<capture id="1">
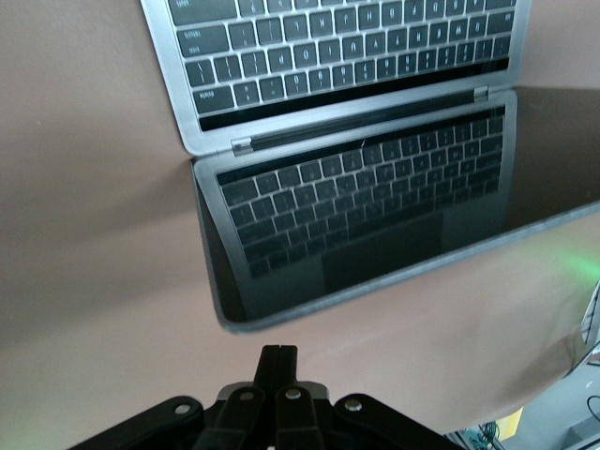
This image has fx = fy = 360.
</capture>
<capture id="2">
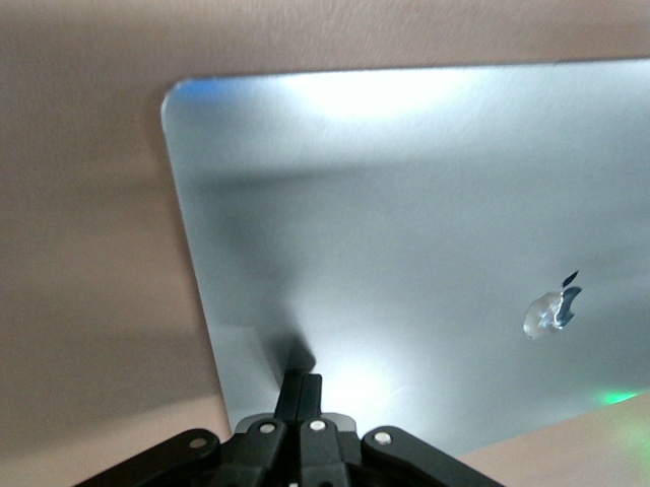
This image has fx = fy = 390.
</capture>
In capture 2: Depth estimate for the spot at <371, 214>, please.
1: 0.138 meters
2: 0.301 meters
1: 0.138 meters
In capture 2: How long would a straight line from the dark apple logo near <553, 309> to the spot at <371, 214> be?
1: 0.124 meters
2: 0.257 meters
1: 0.124 meters
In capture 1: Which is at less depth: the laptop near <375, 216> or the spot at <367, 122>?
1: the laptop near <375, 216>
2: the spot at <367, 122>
1: the laptop near <375, 216>
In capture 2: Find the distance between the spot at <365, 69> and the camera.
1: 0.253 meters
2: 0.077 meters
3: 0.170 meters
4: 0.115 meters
4: 0.115 meters
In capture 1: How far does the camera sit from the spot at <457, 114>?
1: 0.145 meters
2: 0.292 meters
2: 0.292 meters
